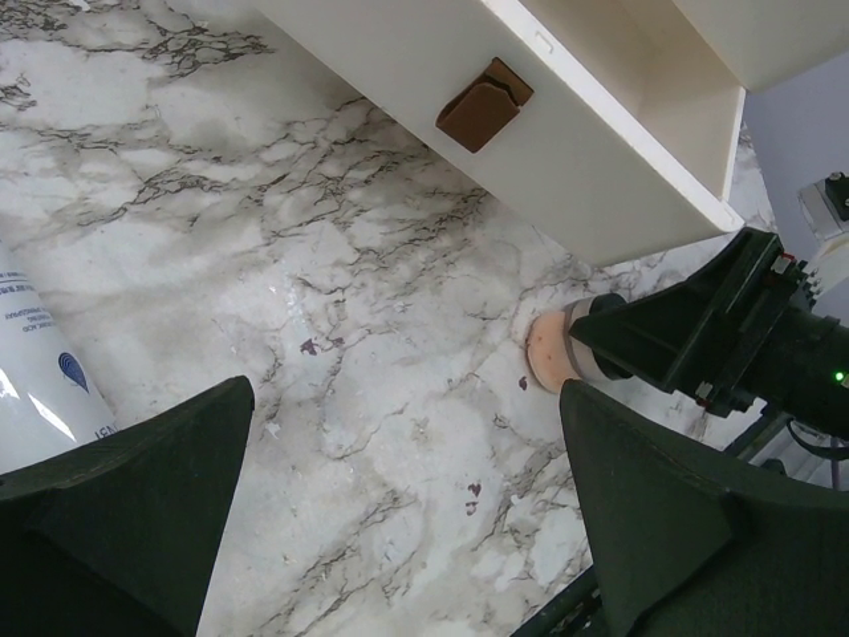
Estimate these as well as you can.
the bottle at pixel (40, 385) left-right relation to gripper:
left
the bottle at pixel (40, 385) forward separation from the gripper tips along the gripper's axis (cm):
2
